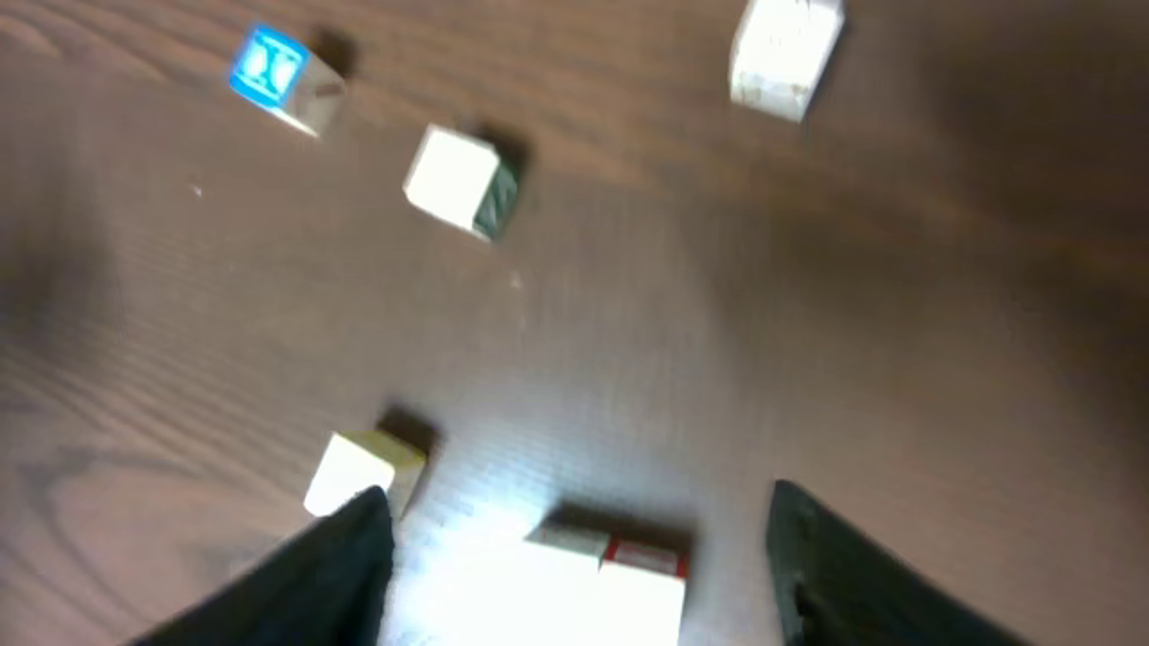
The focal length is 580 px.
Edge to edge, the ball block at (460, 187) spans 1.7 inches.
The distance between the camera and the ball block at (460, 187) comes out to 8.9 inches.
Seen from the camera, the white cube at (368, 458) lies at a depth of 8.9 inches.
